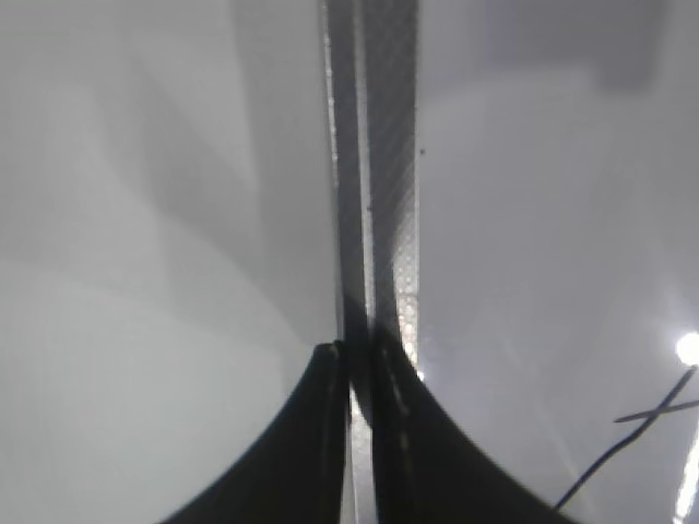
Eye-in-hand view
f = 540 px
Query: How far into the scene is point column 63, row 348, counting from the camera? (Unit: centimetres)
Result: From the viewpoint of this photo, point column 63, row 348 is 12.4 centimetres away.
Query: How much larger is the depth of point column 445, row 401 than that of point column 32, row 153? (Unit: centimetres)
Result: Point column 445, row 401 is farther from the camera than point column 32, row 153 by 2.4 centimetres.
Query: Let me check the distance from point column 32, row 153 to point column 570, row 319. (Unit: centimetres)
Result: The distance from point column 32, row 153 to point column 570, row 319 is 11.8 centimetres.
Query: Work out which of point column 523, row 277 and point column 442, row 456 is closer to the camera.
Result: Of the two, point column 523, row 277 and point column 442, row 456, the one nearest the camera is point column 442, row 456.
